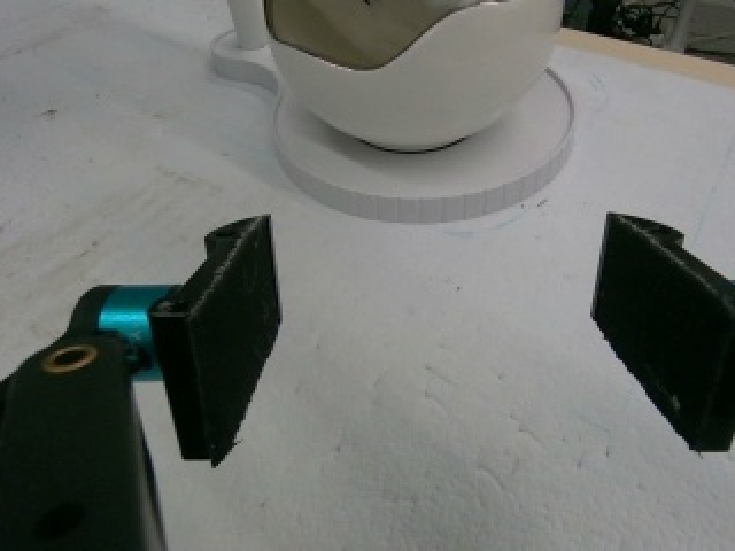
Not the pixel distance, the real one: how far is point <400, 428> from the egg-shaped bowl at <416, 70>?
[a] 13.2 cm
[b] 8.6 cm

[a]

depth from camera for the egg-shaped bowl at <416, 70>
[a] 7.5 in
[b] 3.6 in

[a]

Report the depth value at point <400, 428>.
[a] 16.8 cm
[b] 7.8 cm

[a]

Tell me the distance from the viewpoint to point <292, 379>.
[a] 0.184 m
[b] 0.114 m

[a]

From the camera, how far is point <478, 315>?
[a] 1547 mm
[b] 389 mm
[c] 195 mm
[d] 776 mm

[c]

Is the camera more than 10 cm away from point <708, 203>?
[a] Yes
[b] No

[a]

